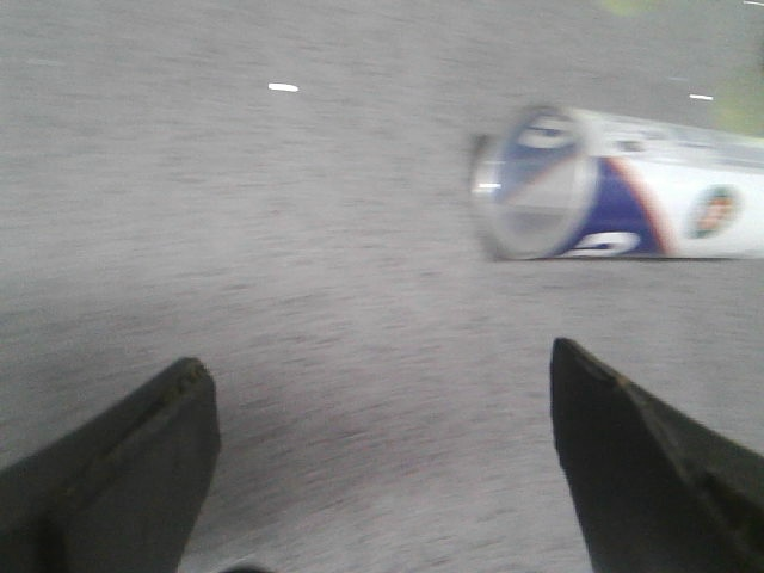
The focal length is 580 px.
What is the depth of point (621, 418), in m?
0.089
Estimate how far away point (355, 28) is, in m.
0.334
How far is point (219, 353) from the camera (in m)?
0.236
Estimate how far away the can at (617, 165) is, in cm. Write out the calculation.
Actual span ~ 6.8 cm
Edges: (617, 116), (617, 256)
Apparent span = 256 - 116 = 140 px
Depth = focal length * actual span / apparent span = 580 * 6.8 / 140 = 28.2 cm
